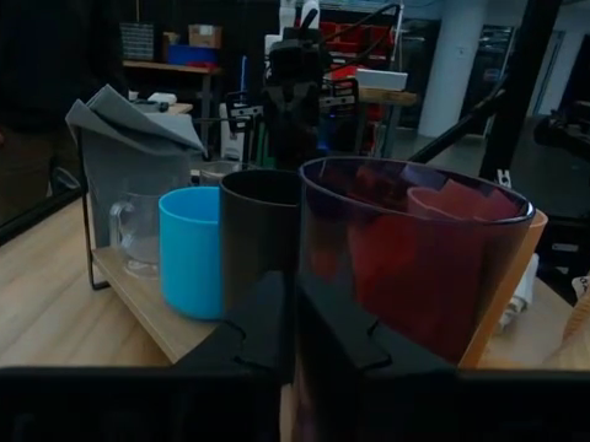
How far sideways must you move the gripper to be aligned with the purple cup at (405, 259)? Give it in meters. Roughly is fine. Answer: 0.04 meters to the right
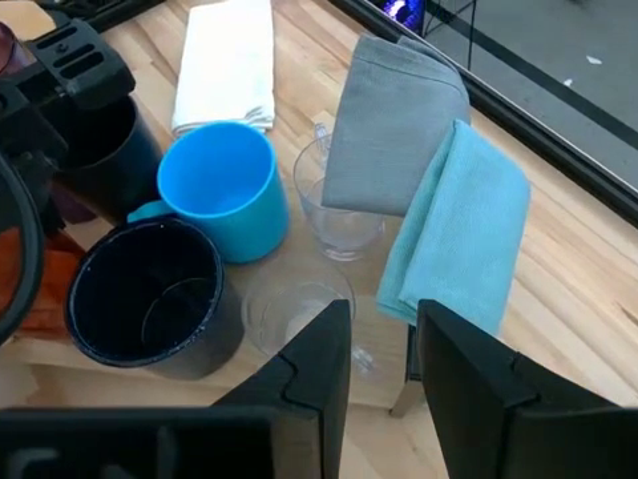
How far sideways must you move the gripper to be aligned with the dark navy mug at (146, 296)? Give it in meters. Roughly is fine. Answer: 0.18 meters to the left
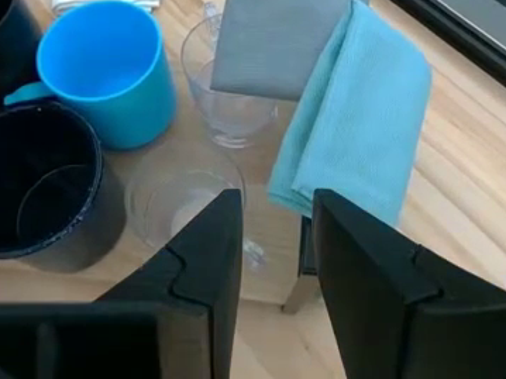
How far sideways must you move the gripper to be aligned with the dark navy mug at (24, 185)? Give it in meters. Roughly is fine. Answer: 0.18 meters to the left
